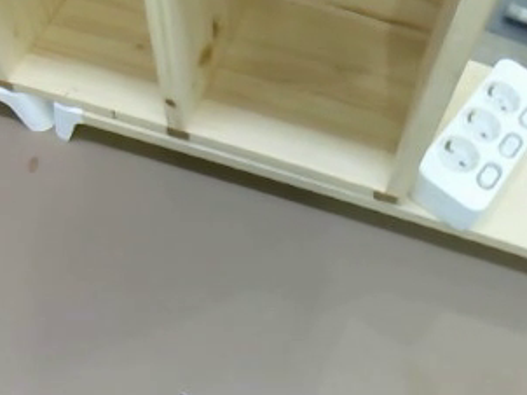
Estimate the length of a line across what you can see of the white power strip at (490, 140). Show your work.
Physical size ≈ 7.0 cm
Edge pixels: (456, 116), (518, 160)
Apparent size = sqrt((518 - 456)^2 + (160 - 116)^2) = 76 px
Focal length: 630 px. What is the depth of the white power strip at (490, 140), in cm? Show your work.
Distance from the camera = focal length * physical size / apparent size = 630 * 7.0 / 76 = 58.0 cm
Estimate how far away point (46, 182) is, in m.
0.57
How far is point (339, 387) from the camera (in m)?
0.53
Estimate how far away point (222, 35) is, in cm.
54.8
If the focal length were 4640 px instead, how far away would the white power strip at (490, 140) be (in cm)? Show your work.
Distance from the camera = focal length * physical size / apparent size = 4640 * 7.0 / 76 = 427.4 cm
